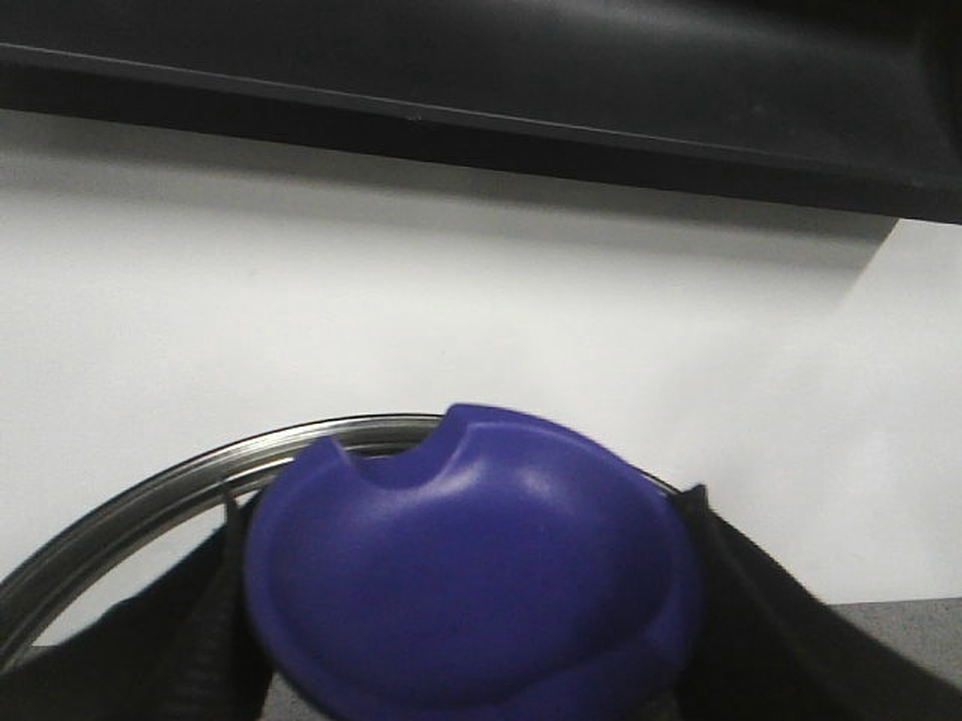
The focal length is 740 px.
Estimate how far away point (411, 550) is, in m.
0.096
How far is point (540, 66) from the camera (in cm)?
32.4
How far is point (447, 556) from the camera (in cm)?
9.7
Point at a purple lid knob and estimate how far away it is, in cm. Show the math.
Pixel: (492, 571)
Edges: (245, 563), (695, 563)
Apparent size = 695 - 245 = 450 px
Actual size ~ 5.8 cm
Depth = focal length * actual size / apparent size = 740 * 5.8 / 450 = 9.5 cm
